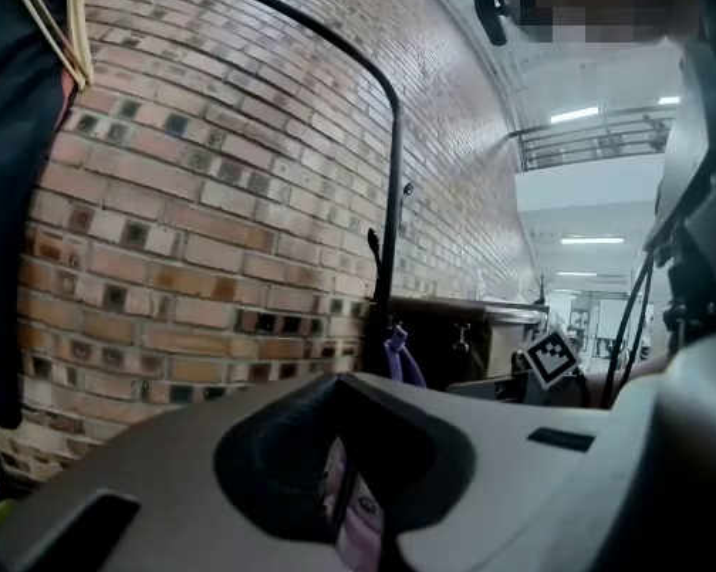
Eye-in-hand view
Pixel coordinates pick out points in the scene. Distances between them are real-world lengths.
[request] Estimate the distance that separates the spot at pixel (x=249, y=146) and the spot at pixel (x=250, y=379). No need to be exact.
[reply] 54 cm
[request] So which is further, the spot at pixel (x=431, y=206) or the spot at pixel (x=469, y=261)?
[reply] the spot at pixel (x=469, y=261)
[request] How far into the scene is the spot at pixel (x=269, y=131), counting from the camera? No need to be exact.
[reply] 41 cm
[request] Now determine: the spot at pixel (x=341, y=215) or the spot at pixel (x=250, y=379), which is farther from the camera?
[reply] the spot at pixel (x=341, y=215)
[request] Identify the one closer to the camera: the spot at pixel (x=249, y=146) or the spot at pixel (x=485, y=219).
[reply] the spot at pixel (x=249, y=146)
